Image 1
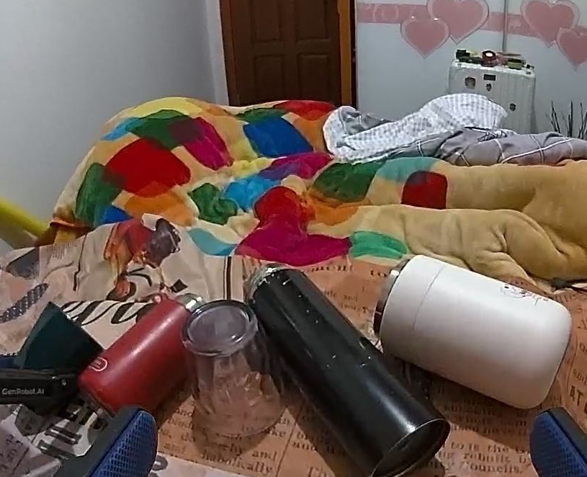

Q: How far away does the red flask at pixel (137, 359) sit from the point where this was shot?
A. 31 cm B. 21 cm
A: A
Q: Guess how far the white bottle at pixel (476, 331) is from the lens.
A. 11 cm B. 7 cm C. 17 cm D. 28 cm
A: D
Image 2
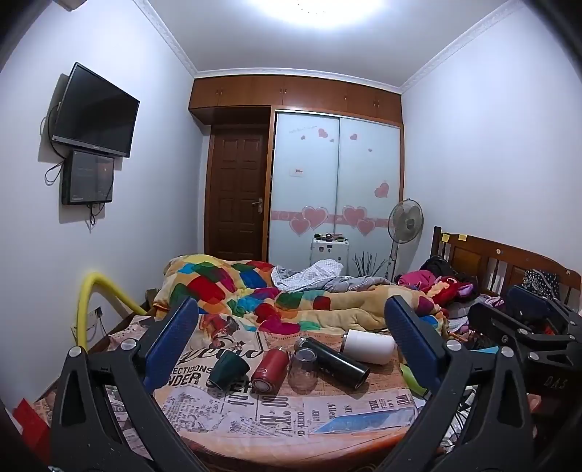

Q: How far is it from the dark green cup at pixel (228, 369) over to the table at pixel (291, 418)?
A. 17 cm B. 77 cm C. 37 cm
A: A
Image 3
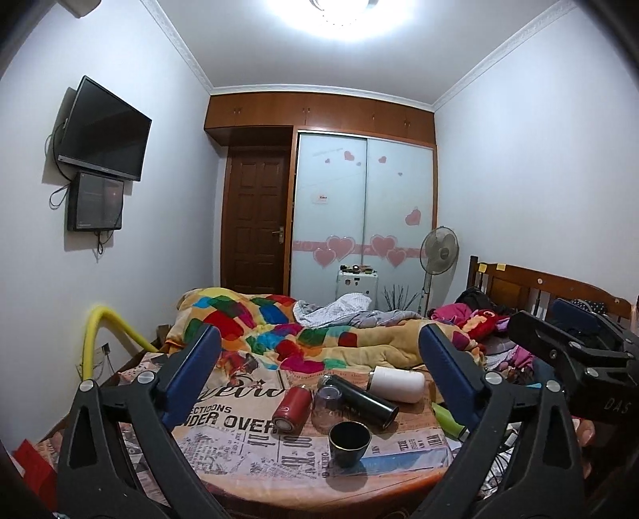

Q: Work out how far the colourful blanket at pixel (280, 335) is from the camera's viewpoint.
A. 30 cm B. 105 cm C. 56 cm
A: B
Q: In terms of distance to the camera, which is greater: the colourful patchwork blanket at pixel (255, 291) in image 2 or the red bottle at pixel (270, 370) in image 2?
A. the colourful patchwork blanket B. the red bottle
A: A
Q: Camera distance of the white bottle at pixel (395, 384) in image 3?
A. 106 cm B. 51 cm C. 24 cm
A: B
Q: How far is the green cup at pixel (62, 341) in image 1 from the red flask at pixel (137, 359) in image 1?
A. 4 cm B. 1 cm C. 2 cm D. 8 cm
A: D
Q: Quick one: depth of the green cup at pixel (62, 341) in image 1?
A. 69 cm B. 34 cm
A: B
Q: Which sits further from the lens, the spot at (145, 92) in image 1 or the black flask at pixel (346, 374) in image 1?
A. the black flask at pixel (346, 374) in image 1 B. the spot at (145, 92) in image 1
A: B
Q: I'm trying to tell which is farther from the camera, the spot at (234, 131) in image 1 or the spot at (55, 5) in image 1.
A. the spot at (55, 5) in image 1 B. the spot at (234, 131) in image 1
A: A
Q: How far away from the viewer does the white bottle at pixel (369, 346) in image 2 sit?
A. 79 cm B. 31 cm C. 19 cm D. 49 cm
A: D
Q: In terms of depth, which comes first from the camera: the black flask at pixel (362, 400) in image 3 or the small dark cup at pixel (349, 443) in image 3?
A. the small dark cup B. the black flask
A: A
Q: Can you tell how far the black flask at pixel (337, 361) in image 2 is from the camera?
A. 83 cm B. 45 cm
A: B
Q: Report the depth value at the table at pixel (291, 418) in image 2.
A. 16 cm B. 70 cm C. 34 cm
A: C
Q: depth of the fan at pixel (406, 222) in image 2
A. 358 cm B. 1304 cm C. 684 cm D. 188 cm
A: D
